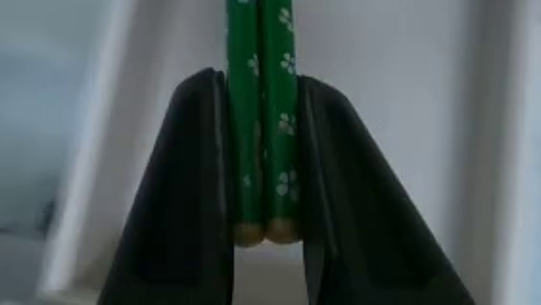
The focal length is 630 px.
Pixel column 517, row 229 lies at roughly 506 millimeters from the camera.
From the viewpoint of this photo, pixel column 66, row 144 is 1021 millimeters away.
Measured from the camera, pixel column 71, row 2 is 677 millimeters away.
